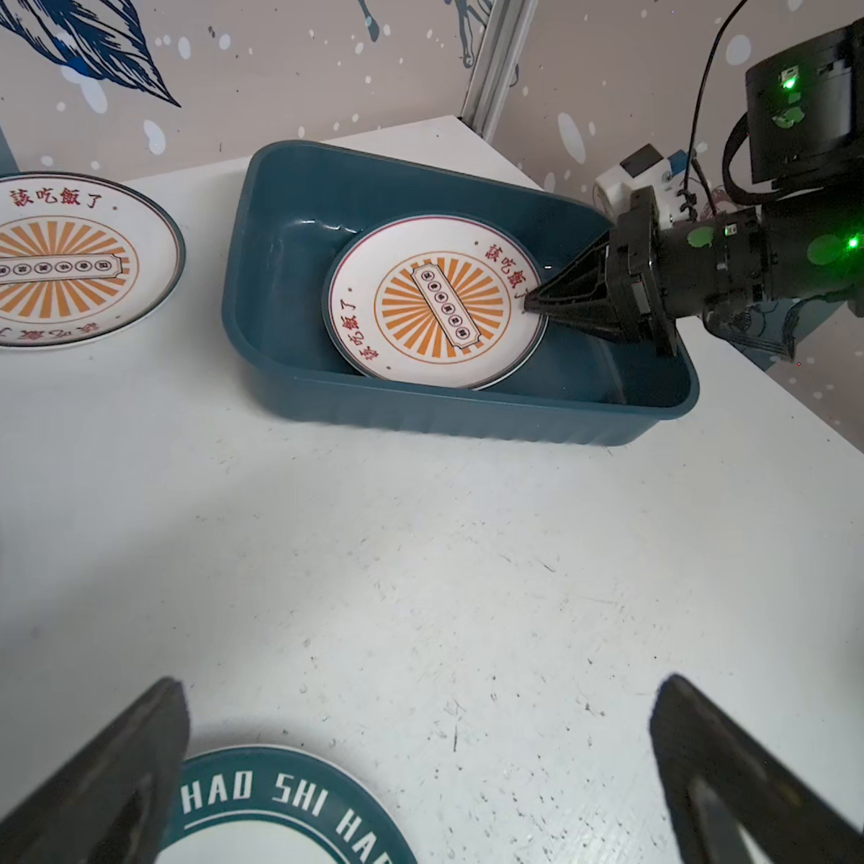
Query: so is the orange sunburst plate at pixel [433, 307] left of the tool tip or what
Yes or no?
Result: no
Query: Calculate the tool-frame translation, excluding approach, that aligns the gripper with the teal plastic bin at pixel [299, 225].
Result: 4.0 inches left and 1.5 inches up
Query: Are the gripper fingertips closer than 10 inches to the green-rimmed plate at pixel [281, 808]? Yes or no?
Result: yes
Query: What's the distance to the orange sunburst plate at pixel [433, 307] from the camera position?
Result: 16.0 inches
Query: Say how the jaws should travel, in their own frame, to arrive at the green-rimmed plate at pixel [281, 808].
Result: 2.4 inches left, 6.5 inches down and 2.6 inches forward
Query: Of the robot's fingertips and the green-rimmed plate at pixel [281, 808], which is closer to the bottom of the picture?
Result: the green-rimmed plate at pixel [281, 808]
